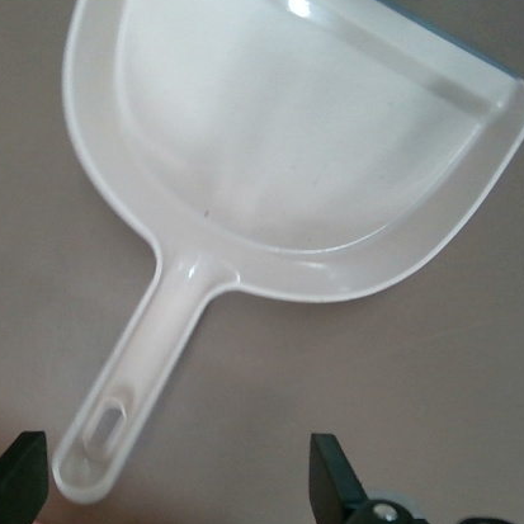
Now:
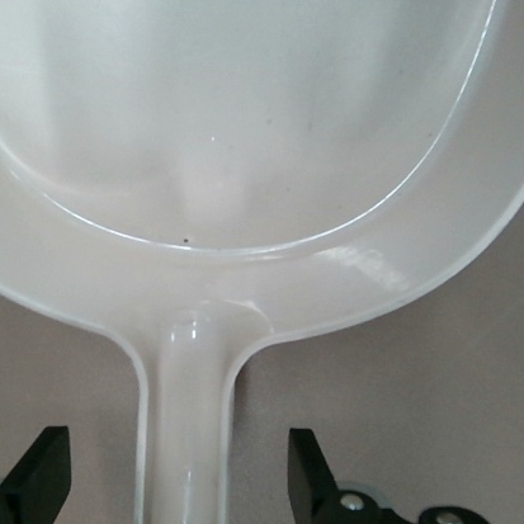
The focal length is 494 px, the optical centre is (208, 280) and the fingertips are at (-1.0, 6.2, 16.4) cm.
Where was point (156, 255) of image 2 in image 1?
[187, 216]
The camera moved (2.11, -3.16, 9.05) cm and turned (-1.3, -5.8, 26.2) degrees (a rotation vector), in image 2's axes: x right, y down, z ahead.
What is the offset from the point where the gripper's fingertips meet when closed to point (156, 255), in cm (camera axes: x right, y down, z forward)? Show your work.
Same point in image 1: (187, 216)
Lens distortion: small
With the camera's turn undone = (187, 216) rotated by (1.3, 5.8, -26.2) degrees = (207, 210)
Shift in x = 207 - 156 = 51 px
Pixels from centre = 207 - 208 = -1 px
Depth = (focal length * move right - pixels from centre * move ahead) / shift = (494 * 2.11 - (-1) * 9.05) / 51 = (1042.34 - (-9.05)) / 51 = 1051.39 / 51 = 20.6 cm
Right of the camera = (x - centre x) * depth / focal length = (156 - 208) * 20.6 / 494 = -2.2 cm
Down from the camera = (y - centre y) * depth / focal length = (255 - 280) * 20.6 / 494 = -1.0 cm
From the fingertips = (right, down, depth) - fingertips = (-2.2, -1.0, 20.6) - (-1.0, 6.2, 16.4) = (-1.2, -7.2, 4.2) cm
Between the fingers? no
